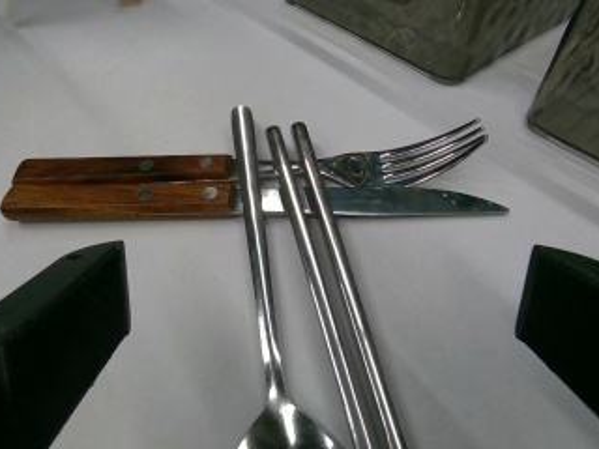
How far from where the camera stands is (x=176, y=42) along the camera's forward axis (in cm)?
25.6

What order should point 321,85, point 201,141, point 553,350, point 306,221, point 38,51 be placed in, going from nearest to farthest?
point 553,350
point 306,221
point 201,141
point 321,85
point 38,51

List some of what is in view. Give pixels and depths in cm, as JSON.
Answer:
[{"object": "knife", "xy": [407, 201], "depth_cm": 16.4}, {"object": "metal spoon", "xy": [253, 216], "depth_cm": 15.7}, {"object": "fork", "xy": [435, 148], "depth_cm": 17.6}]

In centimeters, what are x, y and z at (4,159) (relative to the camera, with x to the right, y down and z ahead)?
(-14.7, -3.2, 19.4)

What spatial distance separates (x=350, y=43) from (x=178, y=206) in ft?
0.498

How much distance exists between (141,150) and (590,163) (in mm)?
201

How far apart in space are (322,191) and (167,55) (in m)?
0.153

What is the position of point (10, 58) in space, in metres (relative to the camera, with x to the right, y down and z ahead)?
(-0.189, -0.108, 0.255)

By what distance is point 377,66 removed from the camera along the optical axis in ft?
0.743

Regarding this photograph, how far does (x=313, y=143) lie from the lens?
0.190 metres

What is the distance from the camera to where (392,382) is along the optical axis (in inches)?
4.89

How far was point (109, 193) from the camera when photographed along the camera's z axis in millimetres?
161

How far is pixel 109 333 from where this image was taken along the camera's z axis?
0.071 meters

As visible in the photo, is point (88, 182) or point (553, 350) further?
point (88, 182)

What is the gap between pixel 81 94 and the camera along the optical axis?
225 mm

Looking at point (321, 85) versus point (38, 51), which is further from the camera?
point (38, 51)

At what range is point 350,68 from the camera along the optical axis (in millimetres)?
226

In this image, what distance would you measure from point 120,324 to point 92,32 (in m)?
0.271
